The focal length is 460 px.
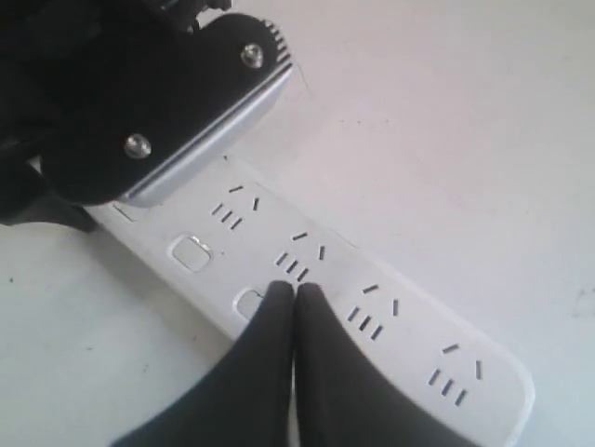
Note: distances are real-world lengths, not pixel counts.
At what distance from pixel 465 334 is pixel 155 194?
0.483ft

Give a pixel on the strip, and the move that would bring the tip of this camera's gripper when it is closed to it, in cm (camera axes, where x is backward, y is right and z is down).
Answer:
(409,326), offset (-8.5, 5.1, 2.4)

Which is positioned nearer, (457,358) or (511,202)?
(457,358)

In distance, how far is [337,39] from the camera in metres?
0.316

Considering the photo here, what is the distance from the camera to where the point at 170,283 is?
0.702 ft

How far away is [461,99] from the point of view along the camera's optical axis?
0.949ft

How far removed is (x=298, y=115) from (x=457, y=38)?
12.4 cm

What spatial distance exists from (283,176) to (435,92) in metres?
0.113

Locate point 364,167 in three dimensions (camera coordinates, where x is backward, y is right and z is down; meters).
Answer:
(-0.269, 0.041, -0.020)

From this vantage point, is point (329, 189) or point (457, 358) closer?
point (457, 358)

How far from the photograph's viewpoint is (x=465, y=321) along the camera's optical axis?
22.6 cm

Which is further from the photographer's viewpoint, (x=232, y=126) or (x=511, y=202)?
(x=511, y=202)

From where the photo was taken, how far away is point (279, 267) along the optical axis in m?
0.214

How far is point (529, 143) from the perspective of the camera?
27.2 centimetres

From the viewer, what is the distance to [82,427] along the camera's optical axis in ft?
0.694

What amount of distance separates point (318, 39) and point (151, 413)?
0.247m

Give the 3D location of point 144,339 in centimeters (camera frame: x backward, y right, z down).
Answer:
(-22.9, -7.5, 6.9)

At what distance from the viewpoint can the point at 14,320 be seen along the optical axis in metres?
0.236
